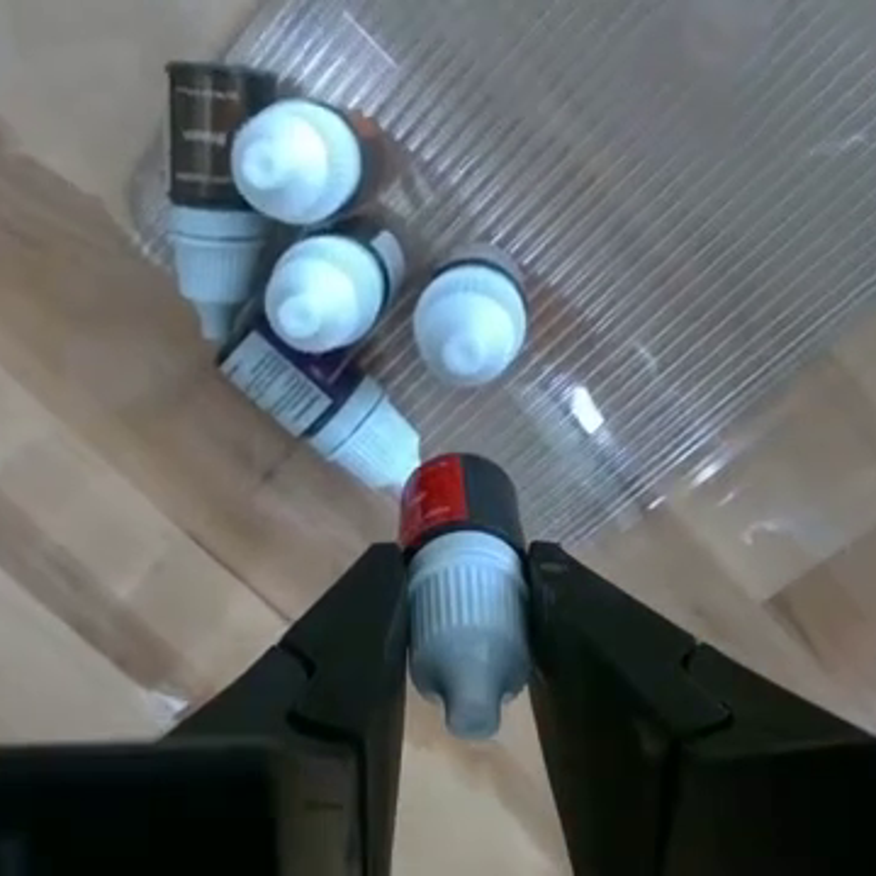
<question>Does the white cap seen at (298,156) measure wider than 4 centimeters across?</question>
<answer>No</answer>
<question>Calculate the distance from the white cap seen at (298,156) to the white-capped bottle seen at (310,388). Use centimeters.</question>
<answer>4.4</answer>
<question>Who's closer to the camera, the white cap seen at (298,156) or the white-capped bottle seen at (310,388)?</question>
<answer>white cap</answer>
